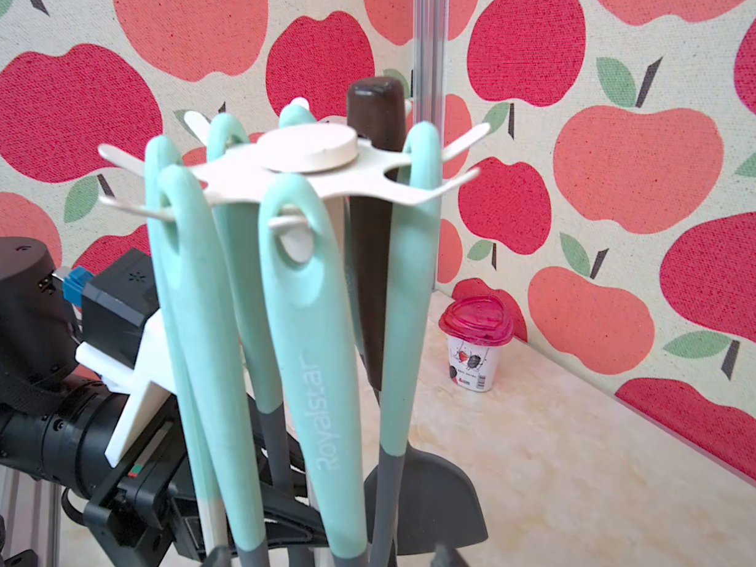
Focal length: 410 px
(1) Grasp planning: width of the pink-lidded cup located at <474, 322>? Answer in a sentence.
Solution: The pink-lidded cup located at <474, 322> is approximately 9 cm in width.
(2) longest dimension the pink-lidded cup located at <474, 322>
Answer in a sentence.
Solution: The longest side of the pink-lidded cup located at <474, 322> is approximately 12 cm.
